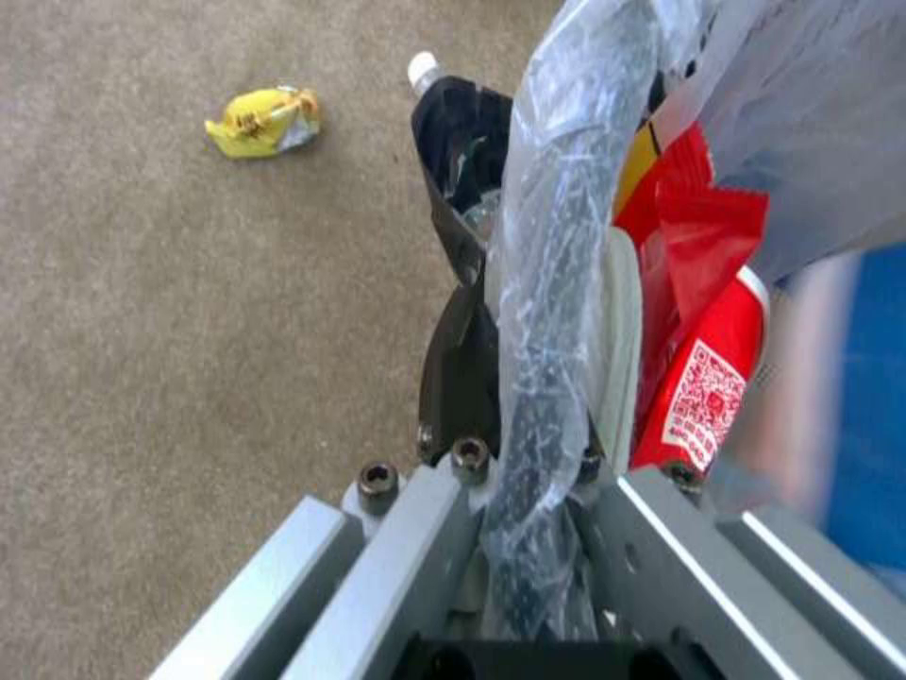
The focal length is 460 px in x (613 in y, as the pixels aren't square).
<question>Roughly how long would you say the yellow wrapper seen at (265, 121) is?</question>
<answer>The longest visible dimension of the yellow wrapper seen at (265, 121) is 9.9 cm.</answer>
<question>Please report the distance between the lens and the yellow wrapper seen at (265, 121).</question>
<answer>From the look of it, the yellow wrapper seen at (265, 121) is 40.9 cm from the camera.</answer>
